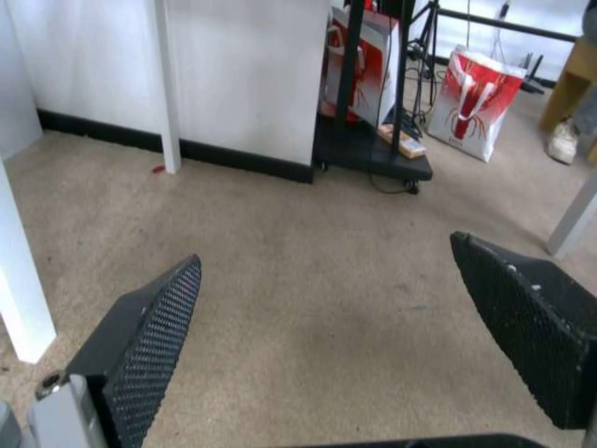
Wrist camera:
What distance separates the point at column 194, row 208 from the point at column 73, row 55? (Unit: centimeters) Answer: 52.5
Find a black cart and give the pixel. Answer: column 373, row 155
